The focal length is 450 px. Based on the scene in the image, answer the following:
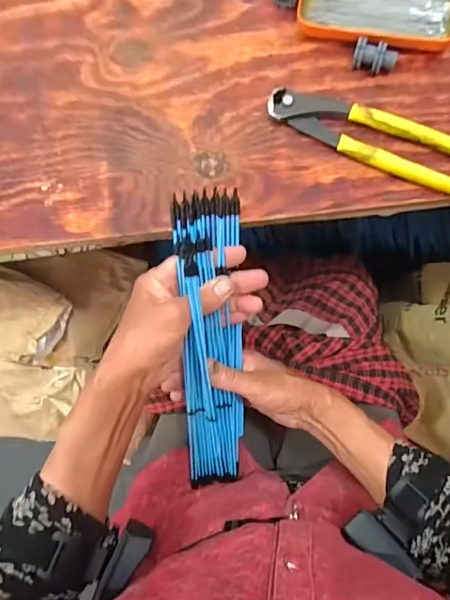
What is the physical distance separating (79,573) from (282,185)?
14.42 inches

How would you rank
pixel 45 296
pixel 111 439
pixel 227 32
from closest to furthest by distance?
pixel 111 439
pixel 227 32
pixel 45 296

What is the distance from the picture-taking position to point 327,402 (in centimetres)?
43.1

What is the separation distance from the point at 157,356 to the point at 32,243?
0.166 m

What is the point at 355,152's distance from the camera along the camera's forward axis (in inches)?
15.72

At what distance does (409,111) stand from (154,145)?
239 millimetres

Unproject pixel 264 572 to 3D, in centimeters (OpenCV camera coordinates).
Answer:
(2.5, 17.5, 27.4)

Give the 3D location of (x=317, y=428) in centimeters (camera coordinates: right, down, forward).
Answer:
(9.4, 13.1, 43.9)

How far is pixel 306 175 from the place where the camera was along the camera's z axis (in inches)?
16.20

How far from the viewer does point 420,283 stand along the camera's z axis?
909 mm

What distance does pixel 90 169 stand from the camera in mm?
438

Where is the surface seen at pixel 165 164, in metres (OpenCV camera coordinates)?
(-0.053, -0.122, 0.432)

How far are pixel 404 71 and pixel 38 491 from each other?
1.594 ft

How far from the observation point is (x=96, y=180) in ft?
1.426

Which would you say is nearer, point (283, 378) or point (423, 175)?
point (423, 175)

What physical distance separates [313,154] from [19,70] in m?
0.299

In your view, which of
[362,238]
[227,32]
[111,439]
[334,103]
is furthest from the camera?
[362,238]

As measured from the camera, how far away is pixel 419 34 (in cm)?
43.5

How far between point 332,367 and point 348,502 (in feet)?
0.541

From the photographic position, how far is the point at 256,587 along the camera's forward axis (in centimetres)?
25.7

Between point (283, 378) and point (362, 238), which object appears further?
point (362, 238)

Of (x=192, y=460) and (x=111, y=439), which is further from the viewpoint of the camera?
(x=192, y=460)

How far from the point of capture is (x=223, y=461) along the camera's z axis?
509mm
